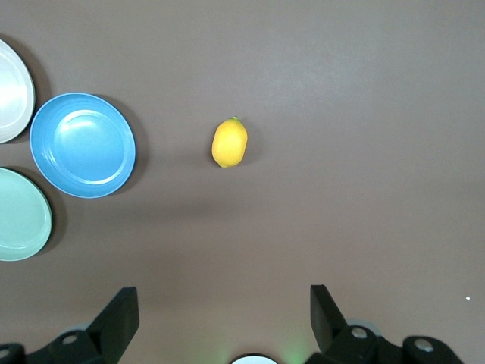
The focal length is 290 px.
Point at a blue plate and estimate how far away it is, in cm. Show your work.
Position in the image: (83, 149)
Endpoints: (43, 105), (122, 184)
Span in pixels = √((122 - 43)² + (184 - 105)²) = 112 px
Actual span ≈ 20.2 cm
Depth = focal length × actual span / span in pixels = 290 × 20.2 / 112 = 52.3 cm
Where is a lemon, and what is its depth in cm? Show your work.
Position in the image: (229, 142)
Endpoints: (224, 166), (235, 117)
Span in pixels = √((235 - 224)² + (166 - 117)²) = 50 px
Actual span ≈ 9.1 cm
Depth = focal length × actual span / span in pixels = 290 × 9.1 / 50 = 52.8 cm
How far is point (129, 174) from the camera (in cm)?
56.6
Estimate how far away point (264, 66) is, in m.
0.535
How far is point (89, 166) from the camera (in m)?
0.577
